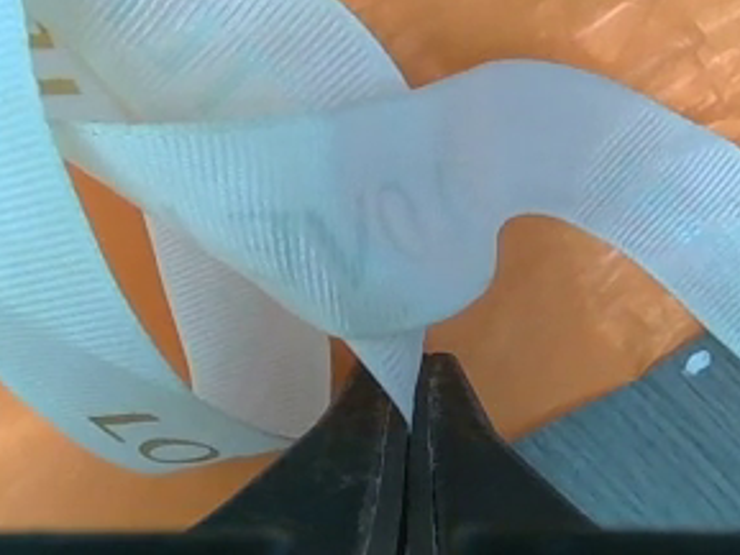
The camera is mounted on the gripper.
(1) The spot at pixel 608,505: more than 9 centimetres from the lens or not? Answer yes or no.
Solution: Yes.
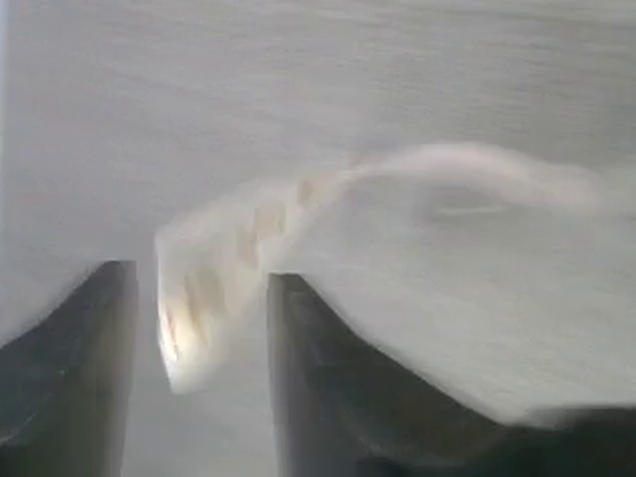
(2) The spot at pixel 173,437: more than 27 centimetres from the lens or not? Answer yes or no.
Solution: Yes.
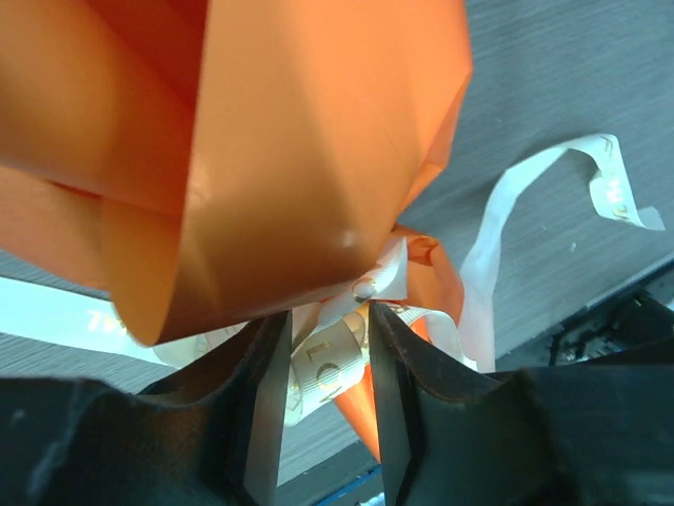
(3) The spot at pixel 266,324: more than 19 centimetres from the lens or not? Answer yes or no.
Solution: No.
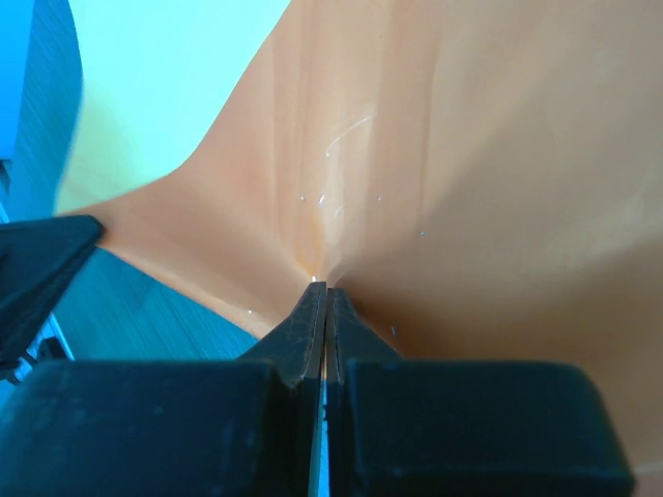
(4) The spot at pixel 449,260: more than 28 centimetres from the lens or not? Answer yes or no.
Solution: No.
